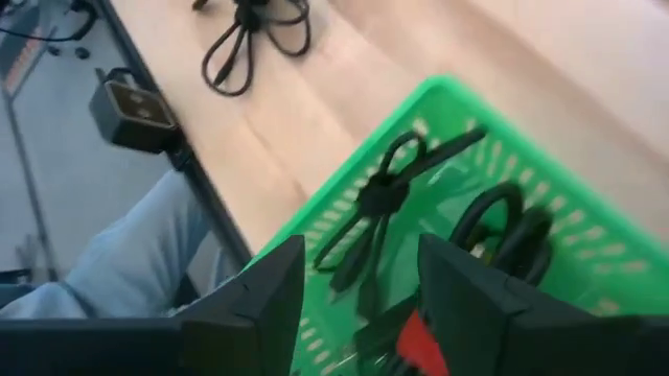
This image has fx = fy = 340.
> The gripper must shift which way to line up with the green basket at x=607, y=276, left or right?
right
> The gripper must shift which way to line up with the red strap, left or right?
right
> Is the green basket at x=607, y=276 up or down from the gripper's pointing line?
down
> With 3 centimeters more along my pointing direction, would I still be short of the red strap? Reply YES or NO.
NO
